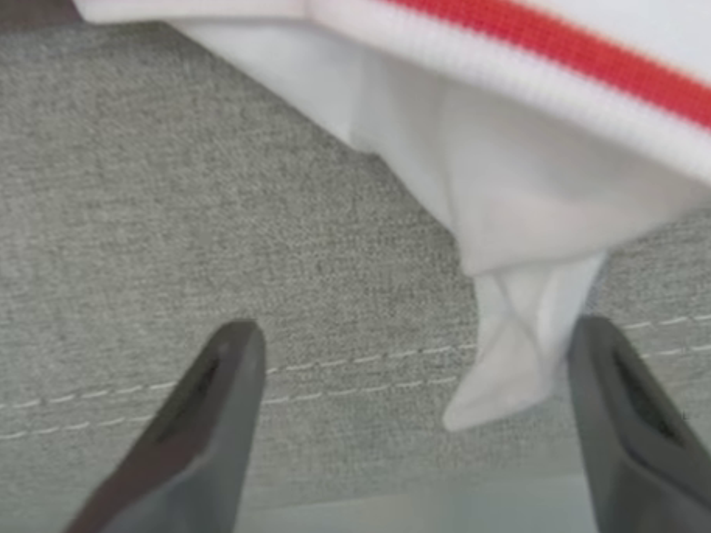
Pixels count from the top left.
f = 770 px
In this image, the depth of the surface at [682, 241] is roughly 0.132 m.
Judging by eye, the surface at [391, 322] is 0.136 m from the camera.
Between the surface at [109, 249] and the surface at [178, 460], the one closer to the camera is the surface at [178, 460].
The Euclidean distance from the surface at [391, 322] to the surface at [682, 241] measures 0.053 m.
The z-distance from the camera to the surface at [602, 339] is 0.097 m.
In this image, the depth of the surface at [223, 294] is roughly 0.132 m.
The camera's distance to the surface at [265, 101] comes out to 0.124 m.
